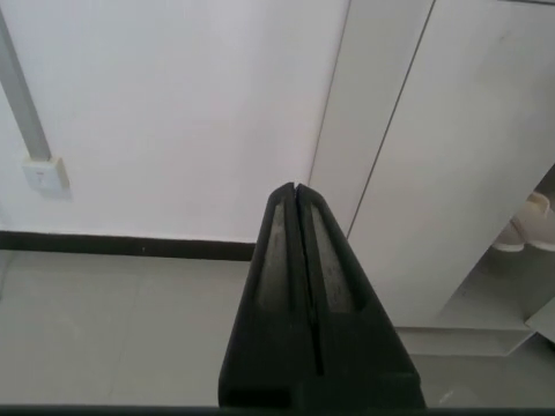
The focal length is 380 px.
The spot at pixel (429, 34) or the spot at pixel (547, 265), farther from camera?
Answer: The spot at pixel (547, 265).
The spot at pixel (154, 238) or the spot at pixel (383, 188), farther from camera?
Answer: The spot at pixel (154, 238).
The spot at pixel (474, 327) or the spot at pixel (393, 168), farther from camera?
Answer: The spot at pixel (474, 327).
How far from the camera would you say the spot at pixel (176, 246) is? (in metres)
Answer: Roughly 0.912 m.
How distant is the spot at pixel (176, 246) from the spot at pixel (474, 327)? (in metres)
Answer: Roughly 0.693 m.
